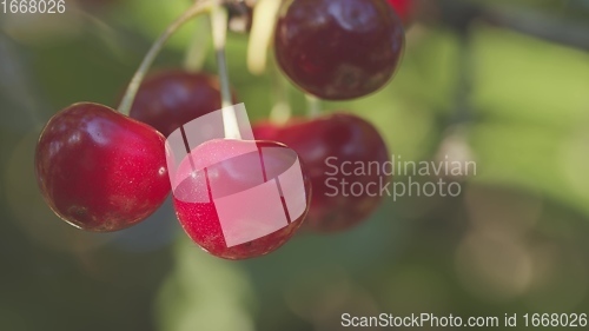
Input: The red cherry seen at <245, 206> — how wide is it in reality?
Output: approximately 2.0 centimeters
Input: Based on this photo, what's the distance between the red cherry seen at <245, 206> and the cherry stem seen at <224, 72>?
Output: approximately 2.5 centimeters
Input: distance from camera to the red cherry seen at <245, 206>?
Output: approximately 19.9 centimeters
